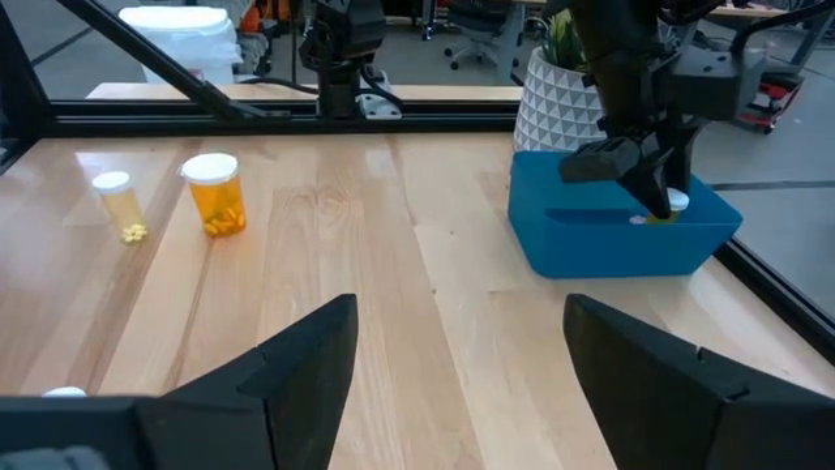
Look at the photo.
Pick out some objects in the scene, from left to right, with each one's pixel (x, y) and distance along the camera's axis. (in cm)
- white plastic container: [204, 39], 186.3 cm
- orange pill bottle: [213, 180], 35.4 cm
- blue plastic bin: [585, 230], 34.4 cm

